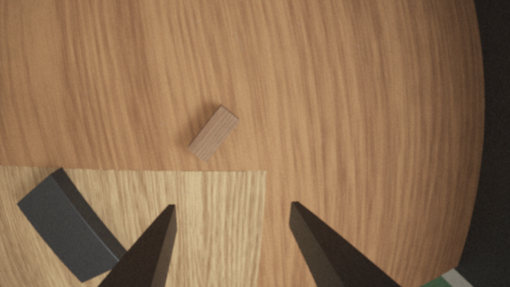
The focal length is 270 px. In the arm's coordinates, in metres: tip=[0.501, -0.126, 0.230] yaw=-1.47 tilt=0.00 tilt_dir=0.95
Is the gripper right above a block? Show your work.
Block: pixel (213, 133)
Spot straight below the gripper: (224, 149)
Gap right in the picture ≈ -0.011 m
Gap up in the picture ≈ 0.020 m
Picture right, in the arm's axes = (cos(yaw), sin(yaw)) = (cos(-1.47), sin(-1.47)) = (0.101, -0.995)
Picture up, in the arm's axes = (-sin(yaw), cos(yaw)) = (0.995, 0.101)
Move = gap right × picture right + gap up × picture up = -0.011 × (0.101, -0.995) + 0.020 × (0.995, 0.101) = (0.019, 0.013) m
New position = tip + move = (0.501, -0.126) + (0.019, 0.013) = (0.520, -0.113) m
Length of the move = √(0.019² + 0.013²) = 0.023 m
Lined up (within 0.02 m)? 0.023 ≥ 0.02, so no
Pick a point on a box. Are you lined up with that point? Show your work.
Box: pixel (71, 227)
Spot straight below the gripper: (224, 149)
Gap right in the picture ≈ -0.175 m
Gap up in the picture ≈ -0.083 m
Picture right, in the arm's axes = (cos(yaw), sin(yaw)) = (cos(-1.47), sin(-1.47)) = (0.101, -0.995)
Picture up, in the arm's axes = (-sin(yaw), cos(yaw)) = (0.995, 0.101)
Move = gap right × picture right + gap up × picture up = -0.175 × (0.101, -0.995) + (-0.083) × (0.995, 0.101) = (-0.100, 0.166) m
New position = tip + move = (0.501, -0.126) + (-0.100, 0.166) = (0.401, 0.040) m
Length of the move = √((-0.100)² + 0.166²) = 0.194 m
Lined up (within 0.02 m)? 0.194 ≥ 0.02, so no
